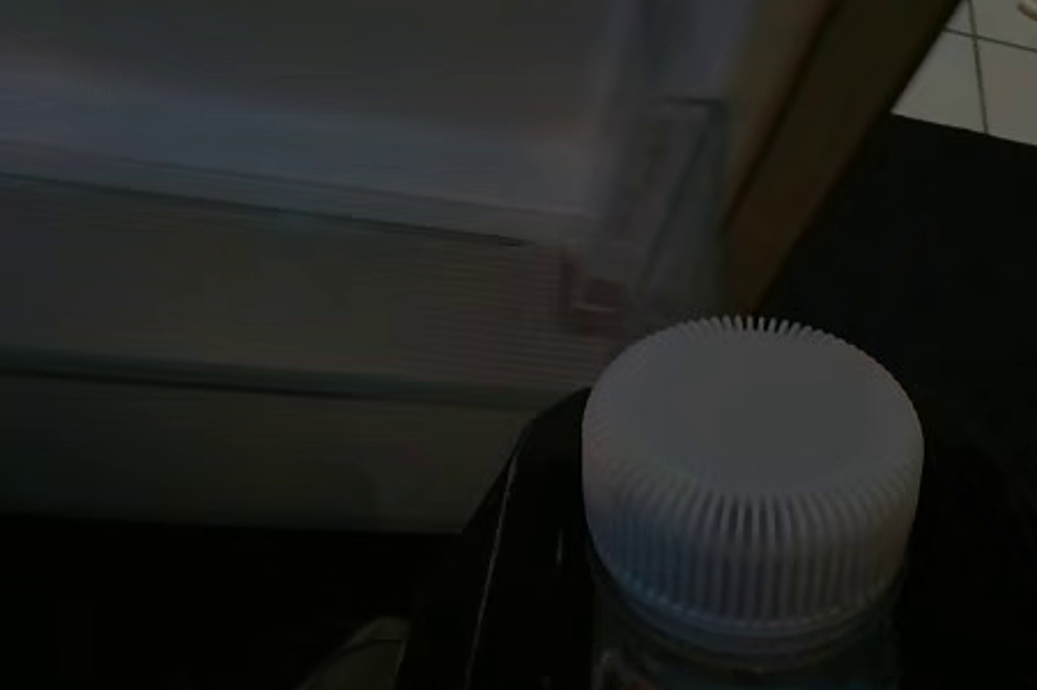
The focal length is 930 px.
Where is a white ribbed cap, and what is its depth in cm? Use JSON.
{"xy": [750, 445], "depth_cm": 7.0}
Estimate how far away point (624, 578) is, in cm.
7.1
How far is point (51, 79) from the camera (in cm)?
23.8
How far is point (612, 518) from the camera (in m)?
0.070
